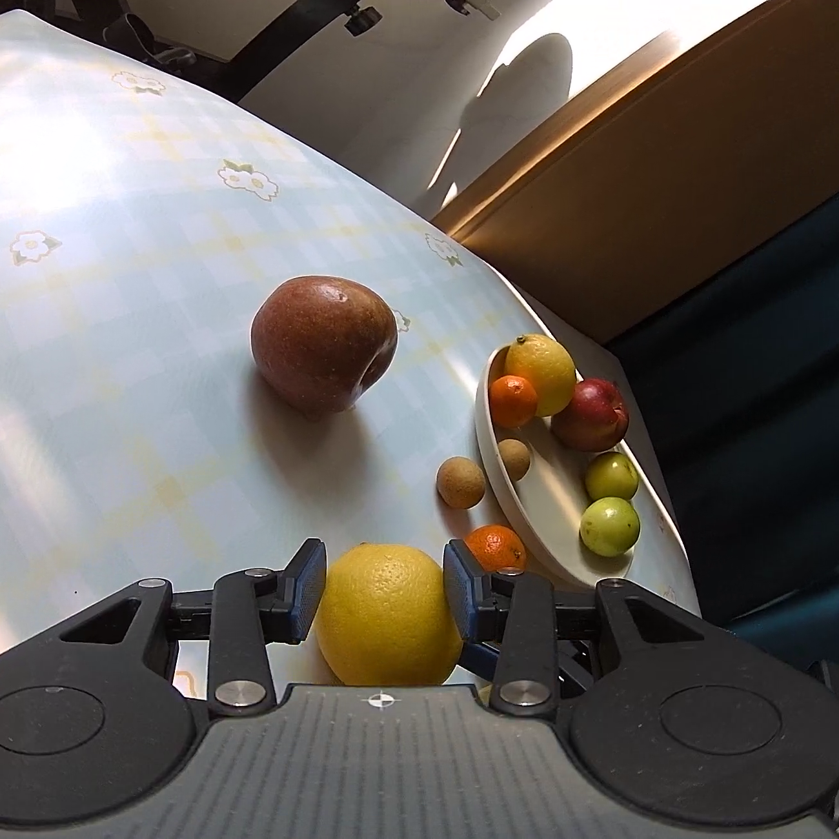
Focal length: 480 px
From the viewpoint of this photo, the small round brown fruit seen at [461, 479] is 250 mm away.
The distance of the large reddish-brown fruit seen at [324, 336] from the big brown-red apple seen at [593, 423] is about 241 mm.
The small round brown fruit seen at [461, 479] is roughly 26 mm across.
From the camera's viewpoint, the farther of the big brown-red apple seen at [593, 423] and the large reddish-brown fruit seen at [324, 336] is the big brown-red apple.
